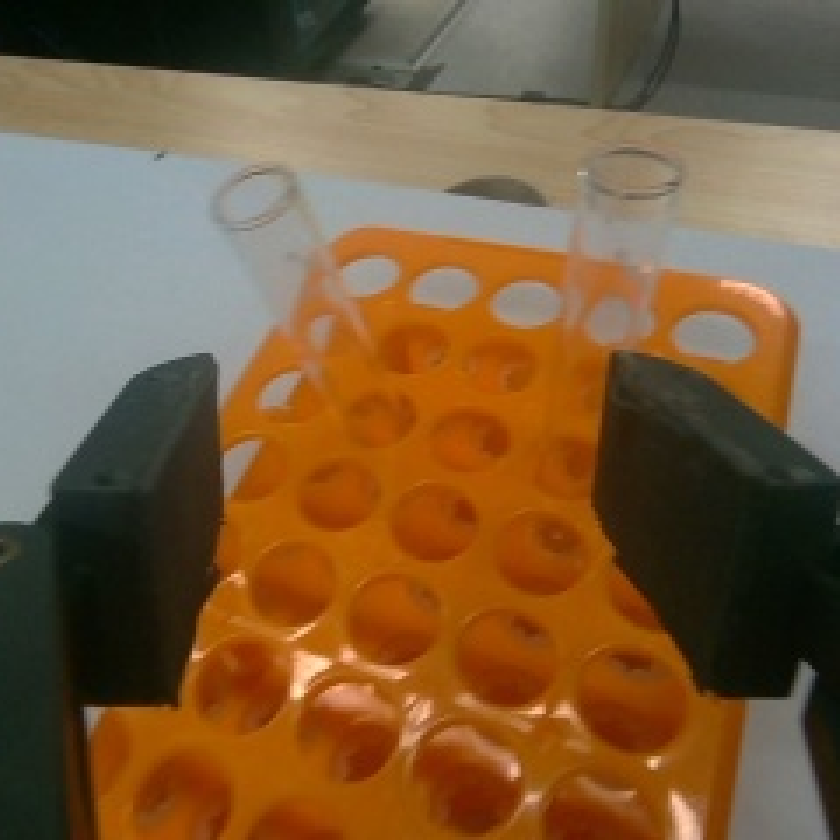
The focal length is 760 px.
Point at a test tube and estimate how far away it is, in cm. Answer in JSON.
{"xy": [260, 208], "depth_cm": 12.9}
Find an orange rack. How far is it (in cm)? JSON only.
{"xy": [435, 691], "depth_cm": 13.9}
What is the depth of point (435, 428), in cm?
17.6
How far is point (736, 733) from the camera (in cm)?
12.8
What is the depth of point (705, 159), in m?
0.324
